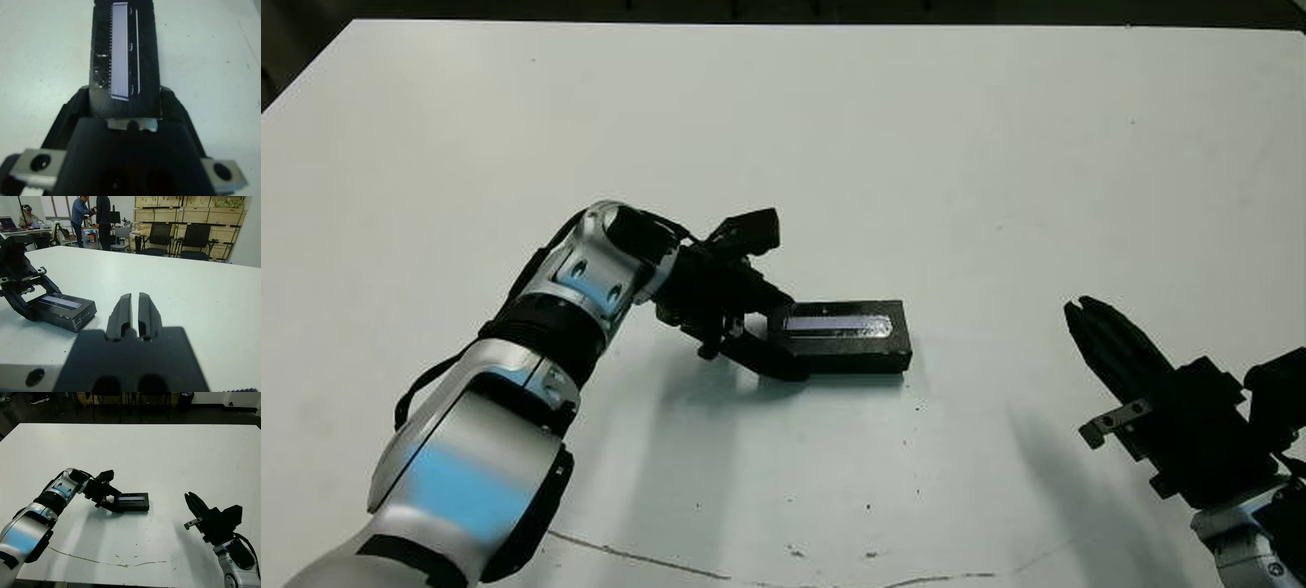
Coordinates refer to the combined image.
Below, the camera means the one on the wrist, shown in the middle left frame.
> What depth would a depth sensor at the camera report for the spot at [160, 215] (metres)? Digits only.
2.471
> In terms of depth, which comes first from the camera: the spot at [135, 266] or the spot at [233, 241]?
spot at [135, 266]
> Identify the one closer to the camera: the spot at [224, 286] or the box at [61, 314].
box at [61, 314]
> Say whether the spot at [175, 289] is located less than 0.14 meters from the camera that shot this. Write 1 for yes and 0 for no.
0
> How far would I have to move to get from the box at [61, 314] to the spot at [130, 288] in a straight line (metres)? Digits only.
0.188
